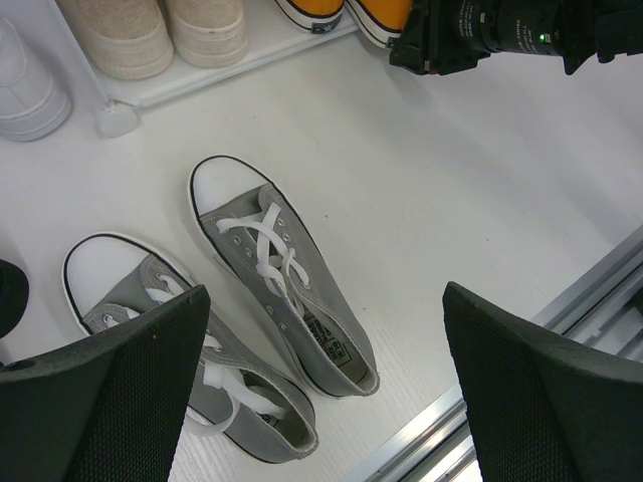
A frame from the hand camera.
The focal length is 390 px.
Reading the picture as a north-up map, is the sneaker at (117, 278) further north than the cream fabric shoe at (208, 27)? no
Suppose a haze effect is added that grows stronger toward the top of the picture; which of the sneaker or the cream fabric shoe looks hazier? the cream fabric shoe
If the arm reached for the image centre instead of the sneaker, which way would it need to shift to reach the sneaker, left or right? left
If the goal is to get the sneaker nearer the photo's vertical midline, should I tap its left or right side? left
